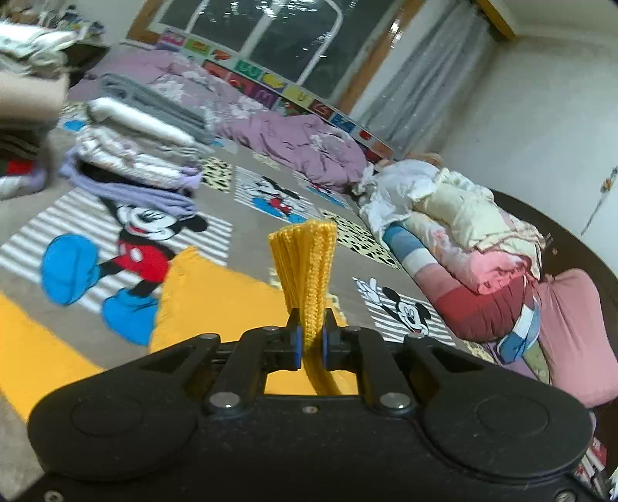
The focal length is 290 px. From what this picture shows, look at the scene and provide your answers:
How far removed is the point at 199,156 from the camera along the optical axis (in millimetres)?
474

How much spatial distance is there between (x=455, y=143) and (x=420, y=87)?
48.8cm

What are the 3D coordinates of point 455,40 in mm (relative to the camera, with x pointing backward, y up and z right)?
(-1464, 1497, 1041)

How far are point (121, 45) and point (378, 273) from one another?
192.1cm

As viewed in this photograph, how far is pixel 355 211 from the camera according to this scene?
1365 millimetres

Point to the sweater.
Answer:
(305, 255)

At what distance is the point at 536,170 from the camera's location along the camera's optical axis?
119.6 cm

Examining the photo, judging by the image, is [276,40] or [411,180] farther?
[276,40]

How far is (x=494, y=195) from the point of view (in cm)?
133.9

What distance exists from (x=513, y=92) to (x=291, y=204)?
1.837 m

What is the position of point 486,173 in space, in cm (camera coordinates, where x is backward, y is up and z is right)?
(-151.4, 47.1, 110.5)

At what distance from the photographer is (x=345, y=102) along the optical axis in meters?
1.734

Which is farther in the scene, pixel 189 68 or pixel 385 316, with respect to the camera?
pixel 189 68

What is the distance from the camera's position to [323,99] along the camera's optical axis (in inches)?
67.05

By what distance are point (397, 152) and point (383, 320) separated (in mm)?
1616

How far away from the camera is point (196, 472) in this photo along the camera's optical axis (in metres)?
0.037

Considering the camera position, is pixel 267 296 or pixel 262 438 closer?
pixel 262 438

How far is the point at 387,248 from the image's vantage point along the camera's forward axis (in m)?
1.059
